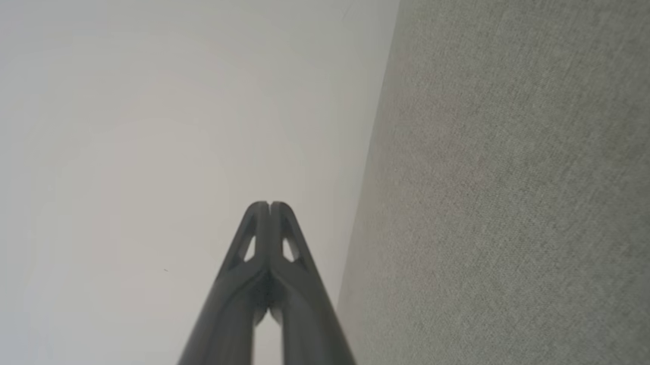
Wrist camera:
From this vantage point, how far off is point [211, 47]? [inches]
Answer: 18.5in
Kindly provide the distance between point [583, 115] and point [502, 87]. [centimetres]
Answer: 5.4cm
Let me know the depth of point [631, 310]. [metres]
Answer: 0.154m
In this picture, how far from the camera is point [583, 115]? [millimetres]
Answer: 171mm
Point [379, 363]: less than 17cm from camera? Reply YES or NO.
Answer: NO
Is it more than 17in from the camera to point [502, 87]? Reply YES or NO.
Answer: NO
